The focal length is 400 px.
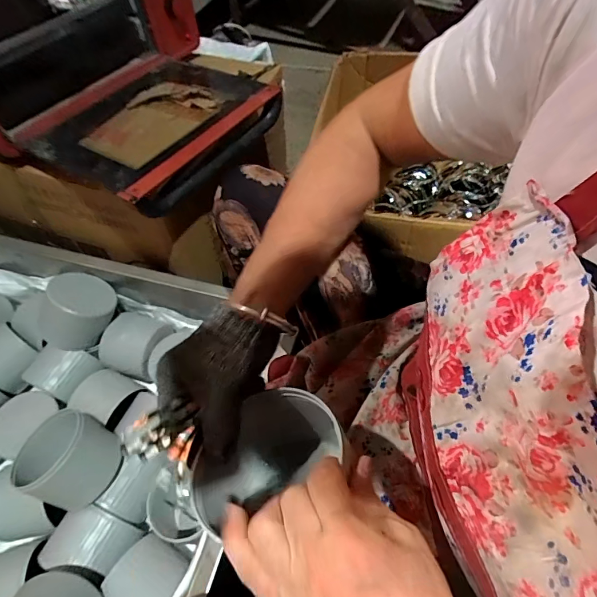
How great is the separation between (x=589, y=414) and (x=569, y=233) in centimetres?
7.5

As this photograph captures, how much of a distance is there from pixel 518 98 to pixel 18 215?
0.836 metres

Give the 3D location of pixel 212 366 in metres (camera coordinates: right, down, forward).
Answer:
(-0.059, 0.047, 0.275)

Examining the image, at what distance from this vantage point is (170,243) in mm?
646

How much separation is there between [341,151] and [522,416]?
235mm

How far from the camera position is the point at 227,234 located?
0.458m

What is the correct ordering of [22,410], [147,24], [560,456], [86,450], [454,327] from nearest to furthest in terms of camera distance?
[560,456], [454,327], [86,450], [22,410], [147,24]

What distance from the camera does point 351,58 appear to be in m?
0.789

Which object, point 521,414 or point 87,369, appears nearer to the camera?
point 521,414

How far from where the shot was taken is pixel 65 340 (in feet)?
2.238

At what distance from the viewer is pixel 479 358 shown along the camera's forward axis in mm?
222

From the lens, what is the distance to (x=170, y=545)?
0.508 m

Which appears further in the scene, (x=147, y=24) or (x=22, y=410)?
(x=147, y=24)

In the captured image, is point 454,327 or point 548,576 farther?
point 454,327

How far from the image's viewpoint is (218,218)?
45.9cm

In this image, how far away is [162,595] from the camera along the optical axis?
0.469 metres

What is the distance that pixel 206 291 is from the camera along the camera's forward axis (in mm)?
636

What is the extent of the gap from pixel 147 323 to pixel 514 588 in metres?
0.652

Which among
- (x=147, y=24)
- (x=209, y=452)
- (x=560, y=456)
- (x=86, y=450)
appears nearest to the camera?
(x=560, y=456)

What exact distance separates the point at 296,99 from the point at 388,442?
4.277 feet

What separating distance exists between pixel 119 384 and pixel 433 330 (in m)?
0.549

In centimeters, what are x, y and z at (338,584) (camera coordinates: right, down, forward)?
(1.9, 13.1, 18.3)

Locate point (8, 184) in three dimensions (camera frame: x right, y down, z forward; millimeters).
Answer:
(-499, -195, 685)
